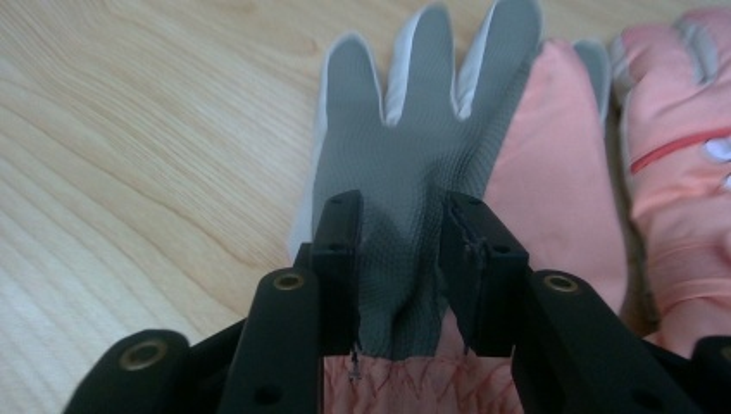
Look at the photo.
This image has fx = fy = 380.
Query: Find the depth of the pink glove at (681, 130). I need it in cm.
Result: 13.4
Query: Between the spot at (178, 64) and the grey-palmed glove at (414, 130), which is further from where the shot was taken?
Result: spot at (178, 64)
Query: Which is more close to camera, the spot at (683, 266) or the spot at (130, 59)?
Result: spot at (683, 266)
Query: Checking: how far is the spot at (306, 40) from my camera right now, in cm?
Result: 18.4
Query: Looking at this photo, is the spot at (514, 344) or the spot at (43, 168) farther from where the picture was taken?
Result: spot at (43, 168)
